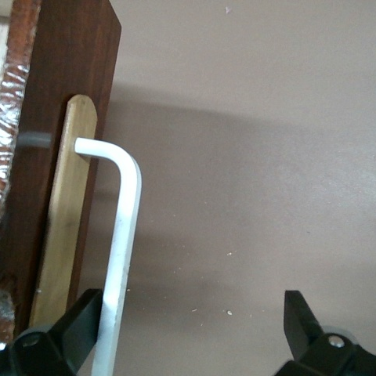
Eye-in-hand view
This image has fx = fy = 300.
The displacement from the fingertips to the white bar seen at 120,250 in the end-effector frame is 32 mm to the left, 38 mm up and 24 mm back.
